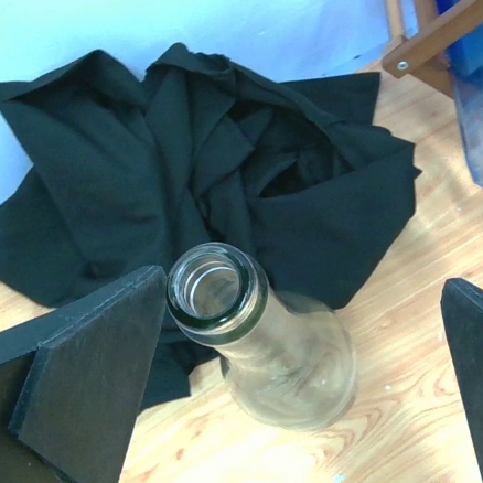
How much more forward travel do the fingers need to be level with the dark brown wooden lattice rack at (x=479, y=11) (cm)? Leave out the unit.
21.8
Is the dark brown wooden lattice rack at (x=479, y=11) further left than the gripper is?
No
